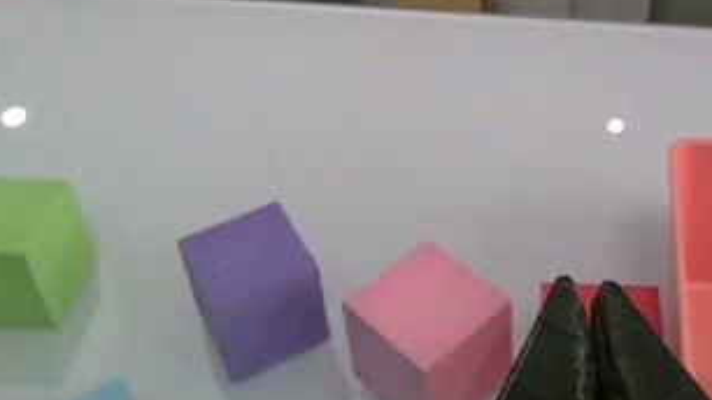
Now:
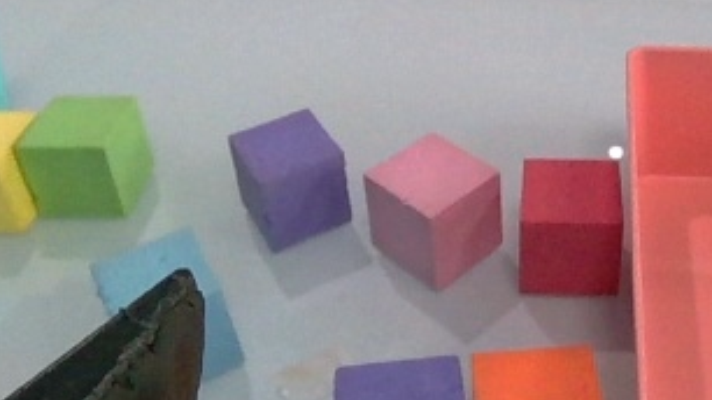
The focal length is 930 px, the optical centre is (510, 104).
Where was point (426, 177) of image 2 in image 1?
[420, 310]
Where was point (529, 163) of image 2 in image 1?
[547, 285]
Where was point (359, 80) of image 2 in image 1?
[343, 139]
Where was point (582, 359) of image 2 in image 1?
out of view
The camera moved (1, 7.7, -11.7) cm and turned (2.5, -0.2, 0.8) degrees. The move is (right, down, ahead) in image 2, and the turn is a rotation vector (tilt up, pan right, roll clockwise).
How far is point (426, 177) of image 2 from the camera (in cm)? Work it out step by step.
In image 1: (420, 310)
Lens distortion: small
Corrected for the turn = (420, 310) rotated by (-2.5, 0.2, -0.8) degrees = (426, 354)
Parallax in y = 354 - 177 = 177 px
Pixels from centre = 354 - 104 = 250 px
Depth = (focal length · move down - pixels from centre · move ahead) / parallax = (930 · 7.7 - 250 · (-11.7)) / 177 = (7161 - (-2925)) / 177 = 10086 / 177 = 57.0 cm
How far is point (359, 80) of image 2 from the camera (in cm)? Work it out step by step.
In image 1: (343, 139)
Lens distortion: small
Corrected for the turn = (343, 139) rotated by (-2.5, 0.2, -0.8) degrees = (347, 182)
Parallax in y = 182 - 80 = 102 px
Pixels from centre = 182 - 104 = 78 px
Depth = (focal length · move down - pixels from centre · move ahead) / parallax = (930 · 7.7 - 78 · (-11.7)) / 102 = (7161 - (-912.6)) / 102 = 8073.6 / 102 = 79.2 cm
